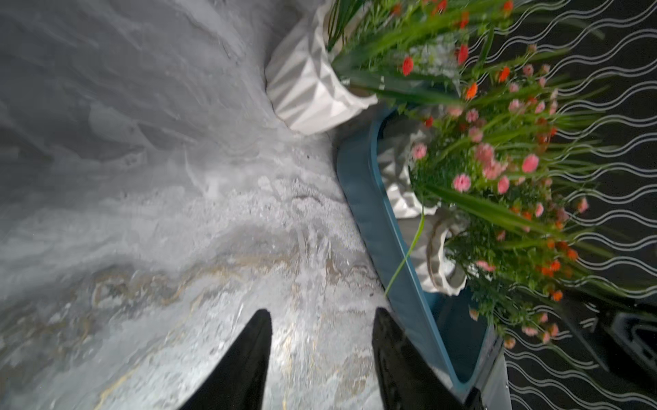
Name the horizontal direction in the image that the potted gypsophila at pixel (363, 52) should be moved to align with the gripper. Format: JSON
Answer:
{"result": "left"}
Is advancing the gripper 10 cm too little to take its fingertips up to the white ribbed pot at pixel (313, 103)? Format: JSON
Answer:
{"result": true}
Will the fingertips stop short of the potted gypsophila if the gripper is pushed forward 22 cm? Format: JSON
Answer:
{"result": false}
